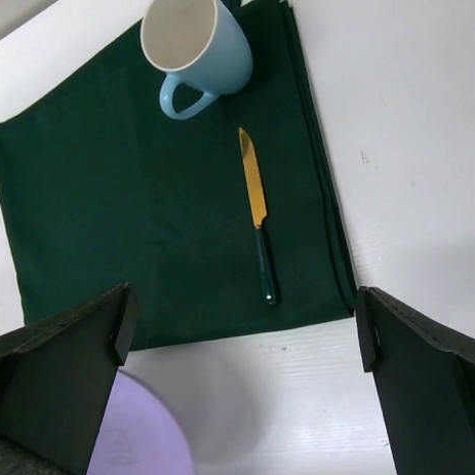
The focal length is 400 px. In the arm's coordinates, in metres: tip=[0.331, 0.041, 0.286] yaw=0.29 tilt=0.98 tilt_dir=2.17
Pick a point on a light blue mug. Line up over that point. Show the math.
Light blue mug: at (193, 40)
Spot straight below the gripper: (372, 273)
Gap right in the picture ≈ -0.155 m
Gap up in the picture ≈ 0.228 m
Picture right, in the arm's axes = (cos(yaw), sin(yaw)) = (cos(0.29), sin(0.29)) = (0.958, 0.286)
Picture up, in the arm's axes = (-sin(yaw), cos(yaw)) = (-0.286, 0.958)
Move = gap right × picture right + gap up × picture up = -0.155 × (0.958, 0.286) + 0.228 × (-0.286, 0.958) = (-0.214, 0.174) m
New position = tip + move = (0.331, 0.041) + (-0.214, 0.174) = (0.117, 0.215) m
Length of the move = √((-0.214)² + 0.174²) = 0.276 m
Lined up already (within 0.02 m)? 0.276 ≥ 0.02, so no
